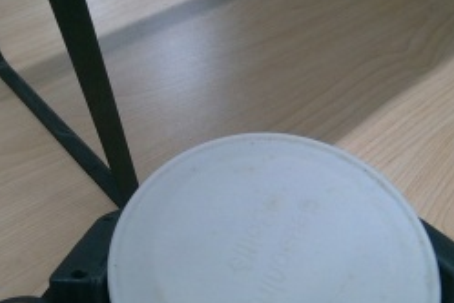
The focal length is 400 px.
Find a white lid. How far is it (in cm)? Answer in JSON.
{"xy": [274, 278], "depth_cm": 7.5}
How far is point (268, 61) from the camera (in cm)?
30.5
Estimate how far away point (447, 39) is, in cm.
32.4
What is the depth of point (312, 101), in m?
0.277
